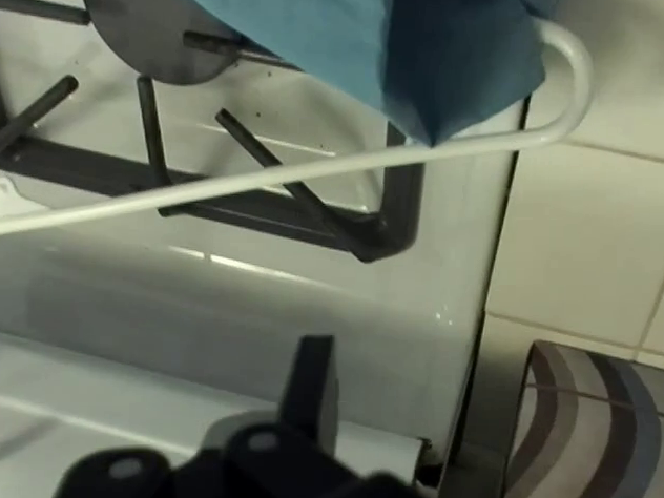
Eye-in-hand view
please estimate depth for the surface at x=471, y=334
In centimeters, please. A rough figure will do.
I'd say 43 cm.
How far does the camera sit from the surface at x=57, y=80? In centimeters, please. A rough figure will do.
I'd estimate 43 cm.
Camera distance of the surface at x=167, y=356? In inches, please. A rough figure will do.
Somewhere near 21 in.
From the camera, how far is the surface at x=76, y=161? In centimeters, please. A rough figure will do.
I'd say 46 cm.
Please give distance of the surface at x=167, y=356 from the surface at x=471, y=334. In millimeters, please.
216 mm or so.
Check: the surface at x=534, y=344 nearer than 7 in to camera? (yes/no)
no
